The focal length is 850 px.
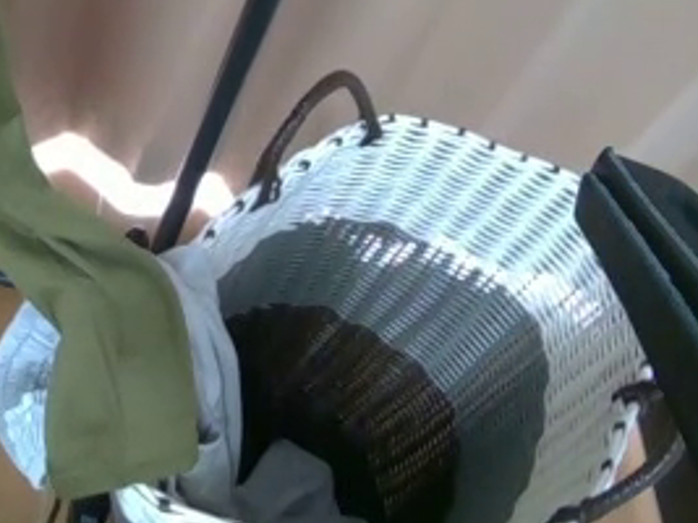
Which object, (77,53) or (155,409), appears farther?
(77,53)

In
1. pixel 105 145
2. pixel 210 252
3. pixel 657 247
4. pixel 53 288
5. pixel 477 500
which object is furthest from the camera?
pixel 105 145

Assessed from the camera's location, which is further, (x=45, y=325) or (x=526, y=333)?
(x=526, y=333)

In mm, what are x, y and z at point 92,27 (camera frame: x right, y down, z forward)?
(-283, -259, 901)

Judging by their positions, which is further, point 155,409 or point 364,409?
point 364,409

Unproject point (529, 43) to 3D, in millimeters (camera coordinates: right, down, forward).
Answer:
(190, -233, 931)

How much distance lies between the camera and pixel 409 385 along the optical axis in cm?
97.4

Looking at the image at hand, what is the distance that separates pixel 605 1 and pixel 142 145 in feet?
1.83

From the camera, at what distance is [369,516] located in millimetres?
970

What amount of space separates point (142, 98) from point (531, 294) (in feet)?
1.63

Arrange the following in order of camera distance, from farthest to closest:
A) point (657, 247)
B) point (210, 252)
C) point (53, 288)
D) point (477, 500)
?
point (477, 500), point (210, 252), point (53, 288), point (657, 247)

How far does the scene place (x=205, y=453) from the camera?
545mm

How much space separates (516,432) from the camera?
0.83 metres

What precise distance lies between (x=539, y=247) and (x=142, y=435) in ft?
1.58

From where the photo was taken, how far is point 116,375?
1.488 feet

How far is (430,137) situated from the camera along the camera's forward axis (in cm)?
73.7

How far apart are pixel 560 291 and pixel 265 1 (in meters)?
0.43

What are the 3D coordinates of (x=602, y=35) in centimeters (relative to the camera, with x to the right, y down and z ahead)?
(26.2, -23.7, 92.4)

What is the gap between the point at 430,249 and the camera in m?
0.86

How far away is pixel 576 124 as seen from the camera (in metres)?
1.03

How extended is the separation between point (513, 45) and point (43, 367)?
0.64m

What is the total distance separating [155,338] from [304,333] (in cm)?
49.9

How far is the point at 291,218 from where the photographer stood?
0.75 meters
